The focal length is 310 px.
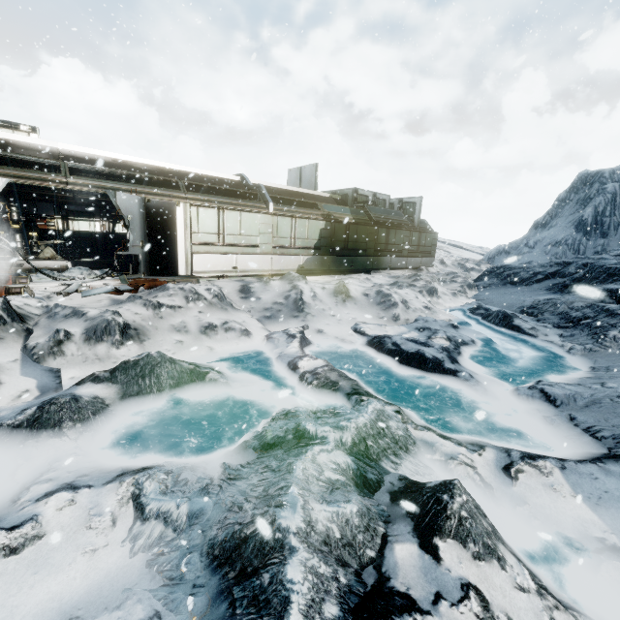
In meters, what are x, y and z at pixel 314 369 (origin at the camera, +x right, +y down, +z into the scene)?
(0.09, 1.22, 6.34)

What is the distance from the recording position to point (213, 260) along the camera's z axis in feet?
41.0

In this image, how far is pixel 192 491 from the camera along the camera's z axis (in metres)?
3.29

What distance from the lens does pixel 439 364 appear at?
702cm

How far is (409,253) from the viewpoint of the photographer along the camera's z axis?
69.0 feet

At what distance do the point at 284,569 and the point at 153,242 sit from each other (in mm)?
11273

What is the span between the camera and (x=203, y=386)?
5.82 meters

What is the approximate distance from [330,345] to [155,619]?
673 centimetres

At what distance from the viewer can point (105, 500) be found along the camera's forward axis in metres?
3.14

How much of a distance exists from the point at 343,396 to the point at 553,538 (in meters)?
3.17

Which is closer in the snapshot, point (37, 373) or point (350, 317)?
point (37, 373)

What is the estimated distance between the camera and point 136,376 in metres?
5.43

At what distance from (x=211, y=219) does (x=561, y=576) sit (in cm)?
1266

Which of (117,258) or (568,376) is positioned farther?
(117,258)

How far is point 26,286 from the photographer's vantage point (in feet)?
28.2

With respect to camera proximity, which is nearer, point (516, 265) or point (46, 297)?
point (46, 297)

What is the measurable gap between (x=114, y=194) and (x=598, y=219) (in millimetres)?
37035

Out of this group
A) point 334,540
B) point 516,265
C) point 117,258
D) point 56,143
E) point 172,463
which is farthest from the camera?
point 516,265

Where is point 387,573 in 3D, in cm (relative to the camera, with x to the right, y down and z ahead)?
(62, 208, 245)

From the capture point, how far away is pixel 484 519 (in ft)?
9.45

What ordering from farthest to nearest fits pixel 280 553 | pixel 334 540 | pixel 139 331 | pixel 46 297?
pixel 46 297 > pixel 139 331 > pixel 334 540 > pixel 280 553

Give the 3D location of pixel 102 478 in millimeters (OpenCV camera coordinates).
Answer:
(-2325, 1881, 3469)

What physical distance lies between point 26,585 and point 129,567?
2.38 ft
